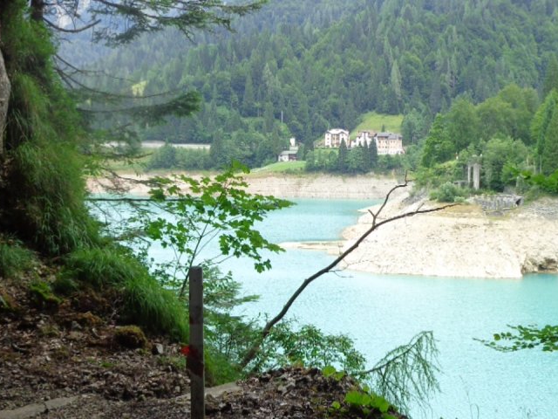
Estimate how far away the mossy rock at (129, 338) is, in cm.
460.2
